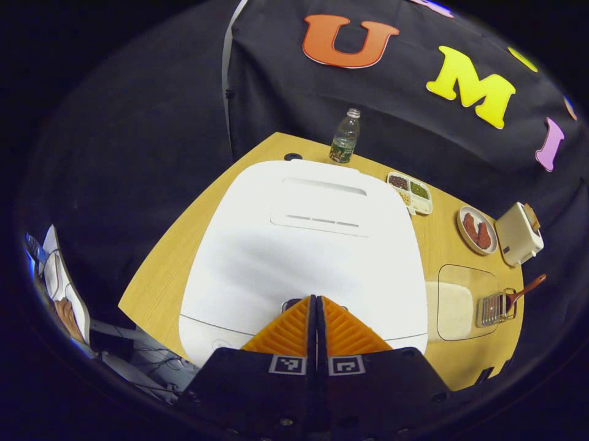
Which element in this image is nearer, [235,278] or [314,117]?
[235,278]

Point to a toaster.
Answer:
[518,233]

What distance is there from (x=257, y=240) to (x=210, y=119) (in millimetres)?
753

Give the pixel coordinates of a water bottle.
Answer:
[345, 136]

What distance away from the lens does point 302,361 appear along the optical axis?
0.206 feet

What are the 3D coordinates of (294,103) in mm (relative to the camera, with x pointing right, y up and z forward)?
(-17, 477, 591)

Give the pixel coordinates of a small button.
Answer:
(293, 302)

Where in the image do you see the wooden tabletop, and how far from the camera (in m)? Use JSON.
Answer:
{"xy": [177, 269], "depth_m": 0.317}

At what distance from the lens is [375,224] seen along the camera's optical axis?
18.9cm

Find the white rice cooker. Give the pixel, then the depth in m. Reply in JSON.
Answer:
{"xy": [305, 245], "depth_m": 0.171}

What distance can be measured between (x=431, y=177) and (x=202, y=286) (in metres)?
0.803

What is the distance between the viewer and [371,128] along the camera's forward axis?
1.877 feet

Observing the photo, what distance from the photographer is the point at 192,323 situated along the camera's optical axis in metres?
0.120

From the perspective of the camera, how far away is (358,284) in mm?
149

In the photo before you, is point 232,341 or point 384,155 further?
point 384,155

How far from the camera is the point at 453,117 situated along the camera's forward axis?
1.331ft

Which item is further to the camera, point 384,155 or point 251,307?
point 384,155

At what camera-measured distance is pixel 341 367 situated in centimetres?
5.6

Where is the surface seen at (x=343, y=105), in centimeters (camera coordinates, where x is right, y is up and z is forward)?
(15.1, 44.7, 54.0)

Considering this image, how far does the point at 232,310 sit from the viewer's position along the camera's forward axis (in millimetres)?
131

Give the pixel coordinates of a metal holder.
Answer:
(494, 308)

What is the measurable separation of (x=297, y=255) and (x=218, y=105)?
0.794m

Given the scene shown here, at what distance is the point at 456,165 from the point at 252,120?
0.838 meters
